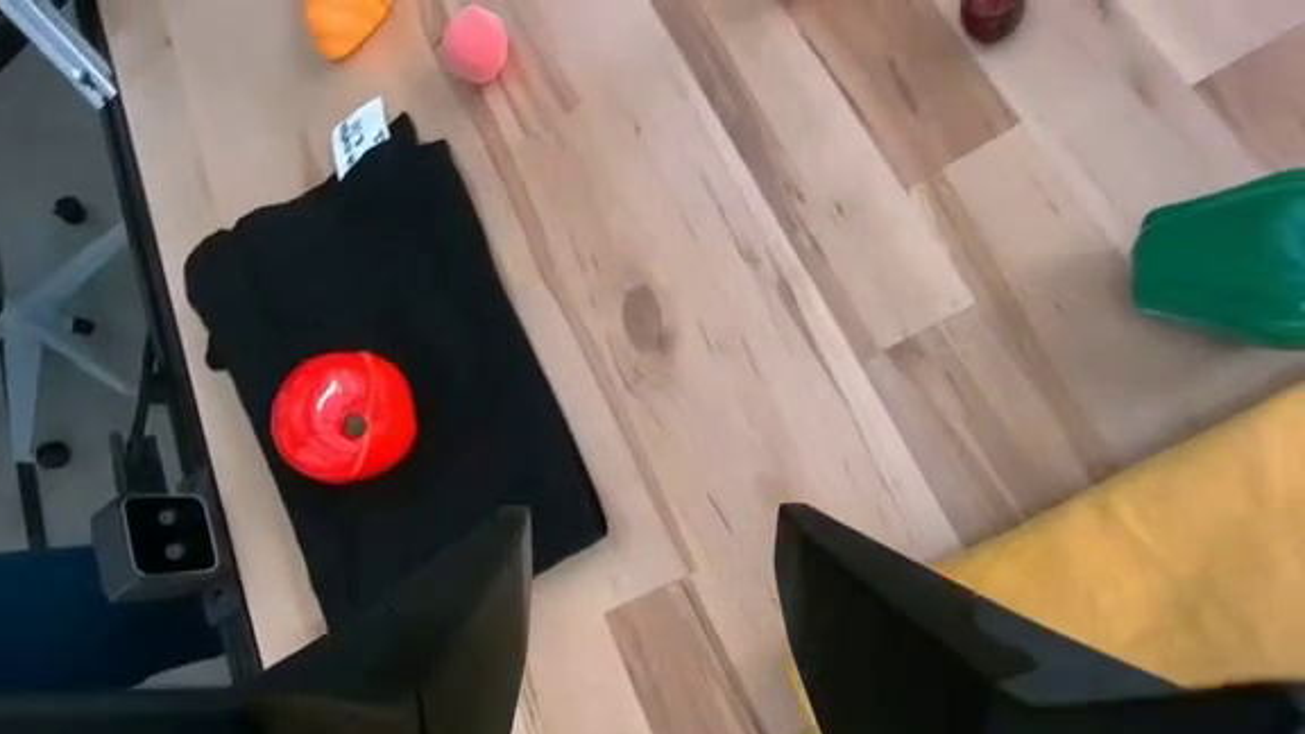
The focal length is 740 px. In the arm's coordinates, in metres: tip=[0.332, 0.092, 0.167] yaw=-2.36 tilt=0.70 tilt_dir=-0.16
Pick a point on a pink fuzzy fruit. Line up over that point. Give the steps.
Pink fuzzy fruit: at (476, 37)
Where the gripper would land: (841, 545)
Error right in the picture: about -0.142 m
Error up in the picture: about 0.229 m
Picture right, in the arm's axes = (cos(yaw), sin(yaw)) = (cos(-2.36), sin(-2.36)) = (-0.710, -0.704)
Picture up, in the arm's axes = (-sin(yaw), cos(yaw)) = (0.704, -0.710)
Move = error right * picture right + error up * picture up = -0.142 * (-0.710, -0.704) + 0.229 * (0.704, -0.710) = (0.262, -0.063) m
Goal = tip + move = (0.332, 0.092) + (0.262, -0.063) = (0.594, 0.029) m
Distance to move = sqrt(0.262^2 + (-0.063)^2) = 0.269 m
Already lined up (within 0.02 m)? 0.269 >= 0.02, so no
